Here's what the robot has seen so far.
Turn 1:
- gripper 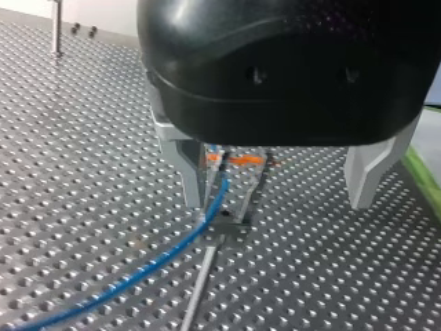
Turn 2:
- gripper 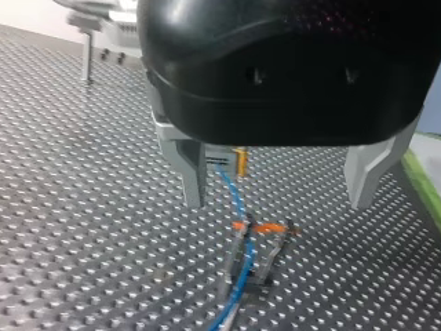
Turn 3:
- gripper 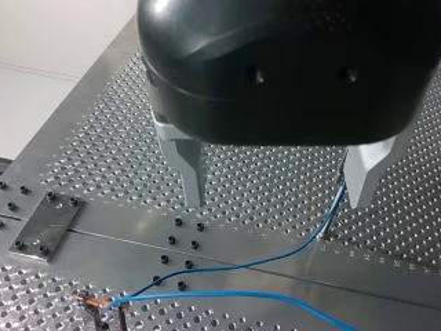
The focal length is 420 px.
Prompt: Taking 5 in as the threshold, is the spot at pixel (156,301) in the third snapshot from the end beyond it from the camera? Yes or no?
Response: Yes.

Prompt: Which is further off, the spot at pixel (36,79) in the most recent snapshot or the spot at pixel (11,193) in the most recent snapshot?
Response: The spot at pixel (36,79) in the most recent snapshot.

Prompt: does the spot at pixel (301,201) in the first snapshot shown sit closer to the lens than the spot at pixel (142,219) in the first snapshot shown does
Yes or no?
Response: No.

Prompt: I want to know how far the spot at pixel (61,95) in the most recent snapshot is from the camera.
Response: 74 in.

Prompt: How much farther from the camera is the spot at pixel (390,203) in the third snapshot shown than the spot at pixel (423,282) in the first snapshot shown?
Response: 8 in.

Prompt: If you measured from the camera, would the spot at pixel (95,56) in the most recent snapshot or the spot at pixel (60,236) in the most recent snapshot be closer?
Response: The spot at pixel (60,236) in the most recent snapshot.

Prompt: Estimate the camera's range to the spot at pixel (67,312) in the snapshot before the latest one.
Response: 14 in.

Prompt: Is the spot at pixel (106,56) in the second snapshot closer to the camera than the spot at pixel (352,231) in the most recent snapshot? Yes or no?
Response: No.

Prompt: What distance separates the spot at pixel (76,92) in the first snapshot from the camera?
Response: 23 in.

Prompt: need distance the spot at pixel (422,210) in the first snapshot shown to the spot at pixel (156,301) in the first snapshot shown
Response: 15 in.

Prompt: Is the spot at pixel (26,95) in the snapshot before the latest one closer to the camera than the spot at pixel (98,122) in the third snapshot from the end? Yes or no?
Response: No.

